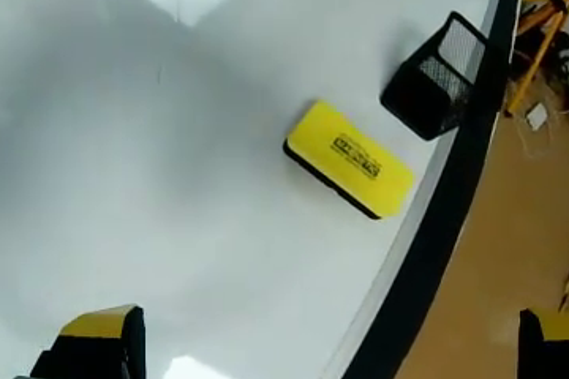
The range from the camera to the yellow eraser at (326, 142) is 26.9 centimetres.
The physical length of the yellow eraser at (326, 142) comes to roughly 11.0 centimetres.
